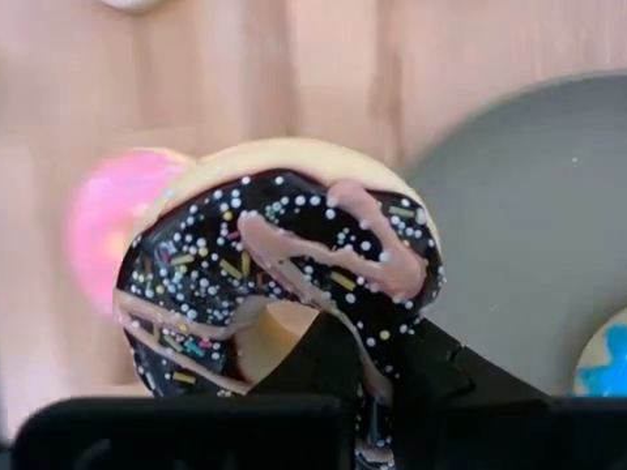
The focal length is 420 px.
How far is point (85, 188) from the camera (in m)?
0.184
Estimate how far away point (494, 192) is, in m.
0.176
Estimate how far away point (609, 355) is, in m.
0.162
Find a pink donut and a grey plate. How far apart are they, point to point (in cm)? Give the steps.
Pink donut: at (122, 187), depth ≈ 18.1 cm
Grey plate: at (578, 188), depth ≈ 17.2 cm
Difference across the image ≈ 19.0 cm
Depth difference = 18.1 − 17.2 = 0.9 cm
Straight-line distance = √(difference across the image² + depth difference²) = √(19.0² + 0.9²) = 19.0 cm
